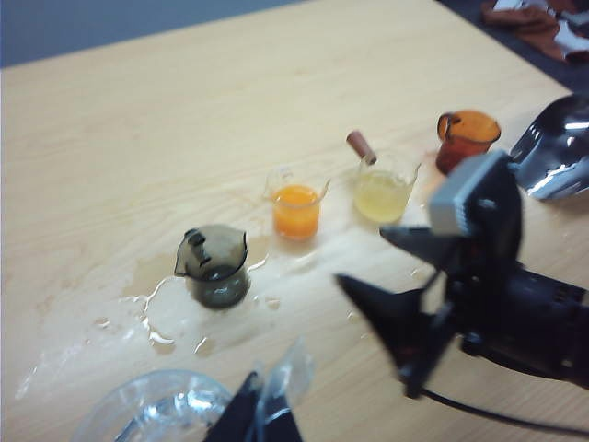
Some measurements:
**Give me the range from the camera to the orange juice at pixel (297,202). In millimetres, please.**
431 mm

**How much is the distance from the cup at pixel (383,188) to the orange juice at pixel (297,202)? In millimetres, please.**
105 mm

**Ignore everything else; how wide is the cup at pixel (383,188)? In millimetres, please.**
64 mm

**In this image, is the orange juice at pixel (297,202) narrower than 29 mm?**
no

